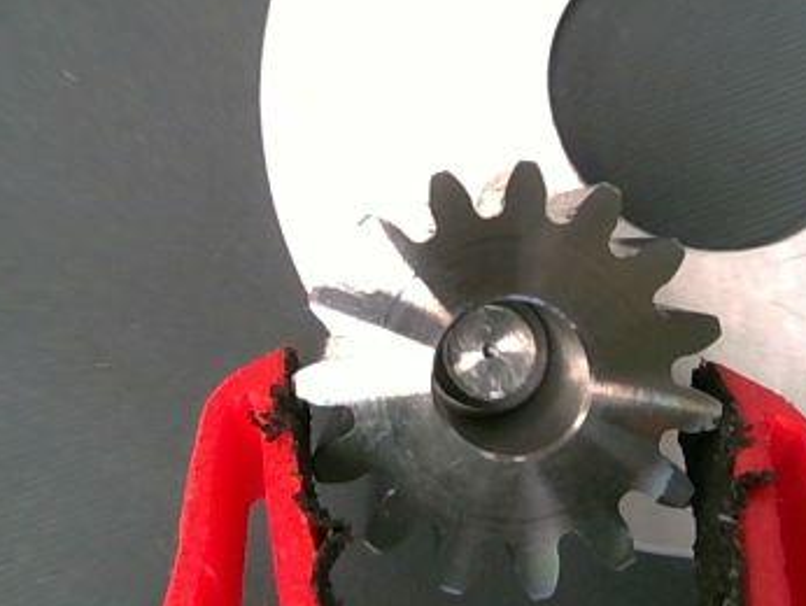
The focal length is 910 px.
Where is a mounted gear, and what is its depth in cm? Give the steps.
Pixel: (508, 390)
Opposite edges: (368, 528), (655, 241)
Size in pixels = sqrt((655 - 368)^2 + (528 - 241)^2) = 406 px
Actual size: about 3.9 cm
Depth = focal length * actual size / size in pixels = 910 * 3.9 / 406 = 8.7 cm
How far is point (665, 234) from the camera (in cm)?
13.9
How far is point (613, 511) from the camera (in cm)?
8.5
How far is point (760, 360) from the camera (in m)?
0.132
